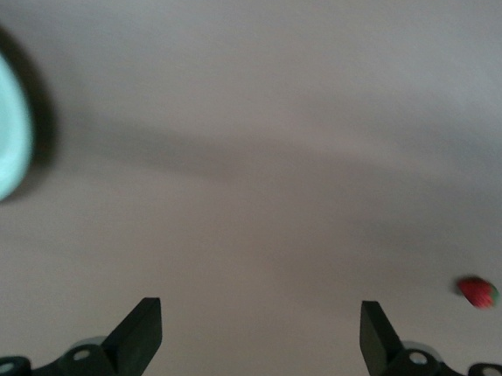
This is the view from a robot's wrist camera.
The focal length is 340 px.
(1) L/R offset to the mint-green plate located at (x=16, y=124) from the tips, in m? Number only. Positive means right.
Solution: -0.229
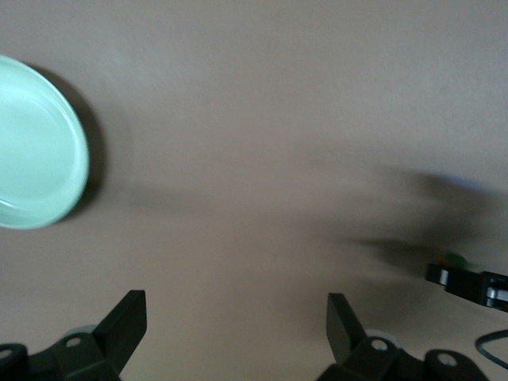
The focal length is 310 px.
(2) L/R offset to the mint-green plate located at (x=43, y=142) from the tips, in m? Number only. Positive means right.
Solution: -0.249
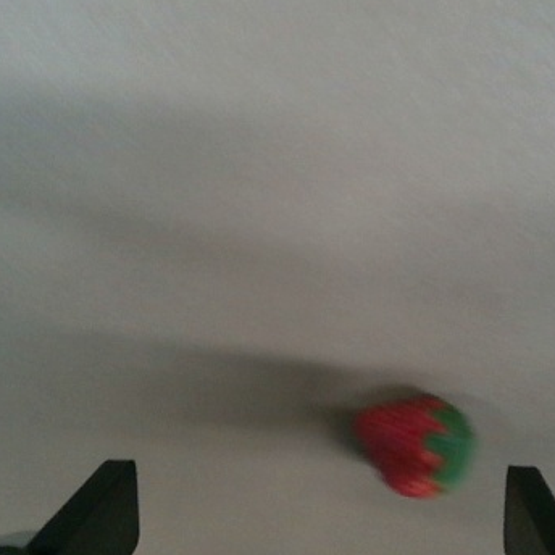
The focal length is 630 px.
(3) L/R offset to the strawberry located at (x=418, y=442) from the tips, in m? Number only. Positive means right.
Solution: 0.028
